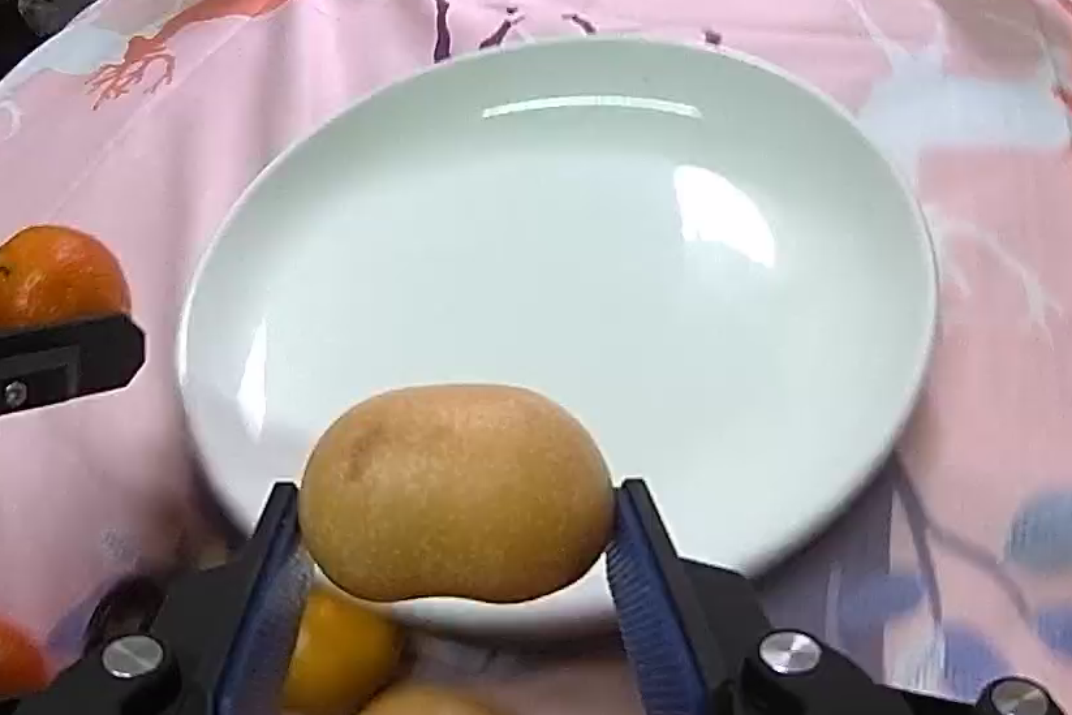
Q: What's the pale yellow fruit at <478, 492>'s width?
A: ~30 millimeters.
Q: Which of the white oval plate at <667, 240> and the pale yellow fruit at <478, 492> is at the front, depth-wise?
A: The pale yellow fruit.
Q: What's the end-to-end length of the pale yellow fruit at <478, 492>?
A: ~45 millimeters.
